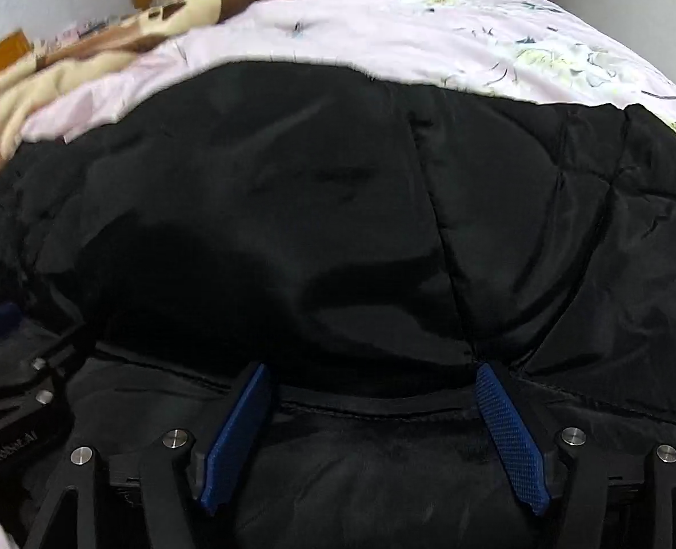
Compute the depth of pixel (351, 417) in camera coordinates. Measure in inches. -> ~4.4 in
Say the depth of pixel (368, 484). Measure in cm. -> ~8.6 cm
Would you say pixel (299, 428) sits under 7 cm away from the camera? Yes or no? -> No
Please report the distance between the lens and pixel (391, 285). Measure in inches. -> ~4.2 in
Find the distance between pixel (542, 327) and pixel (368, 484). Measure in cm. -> ~7.9 cm
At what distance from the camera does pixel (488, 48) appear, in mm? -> ~351 mm
